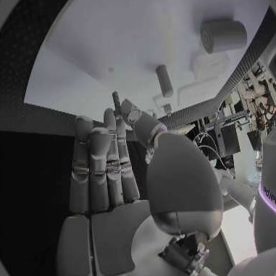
closest to cam between the spot at [151, 39] and the spot at [217, 143]? -> the spot at [151, 39]
how about the spot at [200, 102], is it farther than 190 mm from the camera -> yep
the depth at the spot at [96, 85] in millimetres? -> 143 mm
Find the distance between the spot at [137, 90] and the spot at [216, 124]. Give it in millimetres. -> 1214 mm
